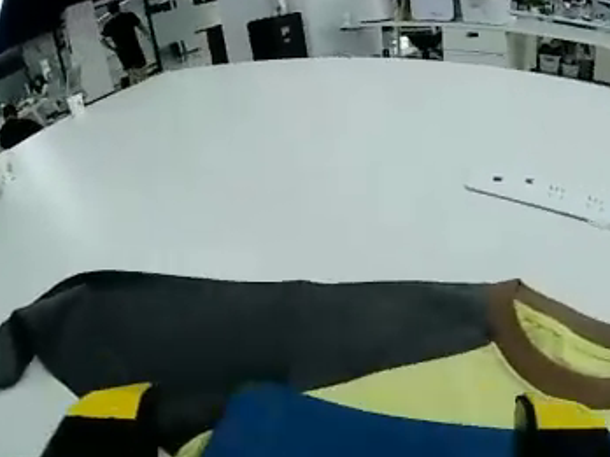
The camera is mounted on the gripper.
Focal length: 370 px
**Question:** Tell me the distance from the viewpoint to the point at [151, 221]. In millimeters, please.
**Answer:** around 379 millimeters

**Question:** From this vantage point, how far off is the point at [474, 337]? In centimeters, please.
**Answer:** around 18.9 centimeters

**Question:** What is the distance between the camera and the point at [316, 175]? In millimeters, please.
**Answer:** around 396 millimeters

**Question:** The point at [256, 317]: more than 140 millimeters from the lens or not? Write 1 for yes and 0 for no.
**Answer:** 1

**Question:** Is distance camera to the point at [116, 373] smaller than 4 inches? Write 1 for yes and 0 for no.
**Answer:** 0

